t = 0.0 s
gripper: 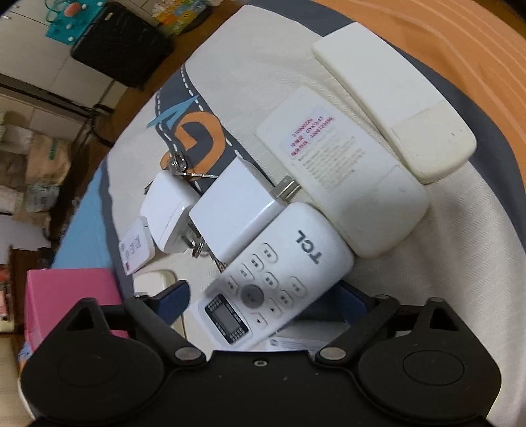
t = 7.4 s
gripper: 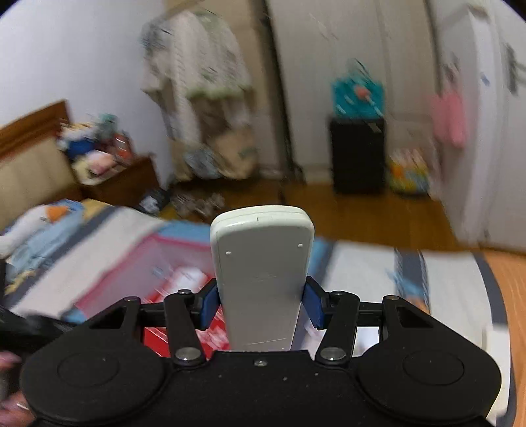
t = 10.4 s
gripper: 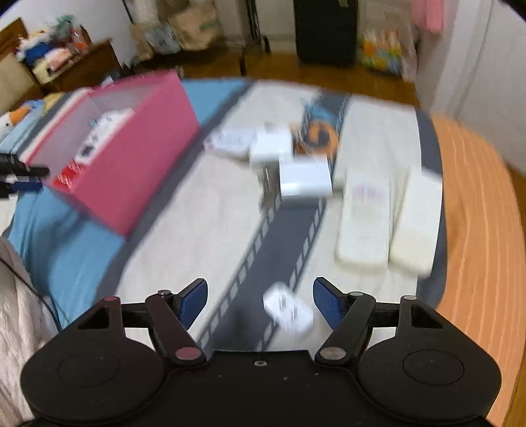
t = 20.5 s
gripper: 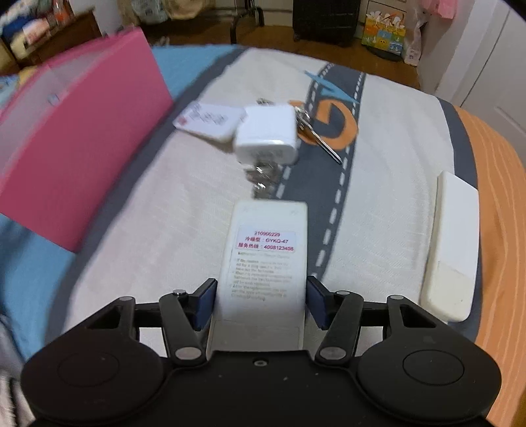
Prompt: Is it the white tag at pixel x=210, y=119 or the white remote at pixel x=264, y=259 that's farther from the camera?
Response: It's the white tag.

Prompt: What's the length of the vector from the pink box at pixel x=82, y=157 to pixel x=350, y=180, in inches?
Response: My estimate is 9.2in.

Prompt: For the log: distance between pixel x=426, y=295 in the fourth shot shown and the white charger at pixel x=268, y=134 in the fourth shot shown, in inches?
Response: Straight line: 7.0in.

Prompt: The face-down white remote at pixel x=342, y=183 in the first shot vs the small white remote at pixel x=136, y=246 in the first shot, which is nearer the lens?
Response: the face-down white remote

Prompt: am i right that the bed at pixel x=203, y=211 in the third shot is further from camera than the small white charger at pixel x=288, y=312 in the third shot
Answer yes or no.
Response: yes

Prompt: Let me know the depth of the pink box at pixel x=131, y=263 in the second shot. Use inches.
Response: Close to 16.0in.

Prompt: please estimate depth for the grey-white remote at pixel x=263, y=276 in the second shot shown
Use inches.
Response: It's about 4.5in away.

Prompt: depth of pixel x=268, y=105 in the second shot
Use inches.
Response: Estimated at 61.9in.

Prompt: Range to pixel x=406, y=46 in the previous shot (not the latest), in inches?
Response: Estimated at 37.7in.

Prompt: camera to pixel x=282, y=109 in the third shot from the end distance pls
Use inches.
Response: The camera is 58.7in from pixel x=282, y=109 in the third shot from the end.

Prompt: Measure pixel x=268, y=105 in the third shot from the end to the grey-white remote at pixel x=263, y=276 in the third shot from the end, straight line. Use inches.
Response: roughly 67.0in

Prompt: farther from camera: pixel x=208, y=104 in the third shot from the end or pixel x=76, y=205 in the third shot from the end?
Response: I'd go with pixel x=208, y=104 in the third shot from the end.

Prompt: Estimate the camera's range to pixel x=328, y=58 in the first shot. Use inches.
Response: 6.1in or so.

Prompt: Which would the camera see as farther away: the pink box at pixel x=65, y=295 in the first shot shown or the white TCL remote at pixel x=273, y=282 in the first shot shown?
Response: Farther: the pink box

